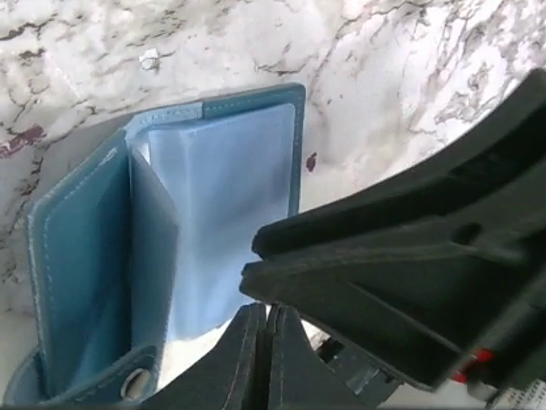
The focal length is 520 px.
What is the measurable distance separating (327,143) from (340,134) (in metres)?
0.010

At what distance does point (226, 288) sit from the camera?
0.230 meters

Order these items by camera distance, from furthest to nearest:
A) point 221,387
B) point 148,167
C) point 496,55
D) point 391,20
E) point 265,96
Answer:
point 496,55
point 391,20
point 265,96
point 148,167
point 221,387

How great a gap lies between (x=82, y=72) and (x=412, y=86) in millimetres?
201

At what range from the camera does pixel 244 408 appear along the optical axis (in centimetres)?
7.5

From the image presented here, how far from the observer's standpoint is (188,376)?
0.290 feet

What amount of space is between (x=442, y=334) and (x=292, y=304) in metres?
0.053

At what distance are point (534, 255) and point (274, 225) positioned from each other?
94 mm

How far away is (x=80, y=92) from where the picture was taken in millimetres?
164

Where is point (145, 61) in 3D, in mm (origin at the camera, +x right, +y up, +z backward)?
(-42, 47, -176)

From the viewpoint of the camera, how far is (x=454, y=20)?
311 mm

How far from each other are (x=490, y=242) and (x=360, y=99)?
0.471 ft

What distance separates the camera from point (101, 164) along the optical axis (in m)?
0.165

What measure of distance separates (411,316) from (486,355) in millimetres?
32

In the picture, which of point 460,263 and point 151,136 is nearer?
point 460,263

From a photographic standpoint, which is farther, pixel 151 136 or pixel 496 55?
pixel 496 55

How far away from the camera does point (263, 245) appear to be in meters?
0.203

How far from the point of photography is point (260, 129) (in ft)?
0.692

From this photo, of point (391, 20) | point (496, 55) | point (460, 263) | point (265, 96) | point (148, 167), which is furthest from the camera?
point (496, 55)

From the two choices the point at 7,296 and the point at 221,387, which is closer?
the point at 221,387

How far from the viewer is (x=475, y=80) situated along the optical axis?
0.360 m

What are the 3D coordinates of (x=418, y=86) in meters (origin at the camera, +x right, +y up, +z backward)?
(0.086, 0.070, -0.308)

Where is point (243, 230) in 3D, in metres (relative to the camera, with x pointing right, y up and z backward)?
(-0.013, -0.011, -0.223)
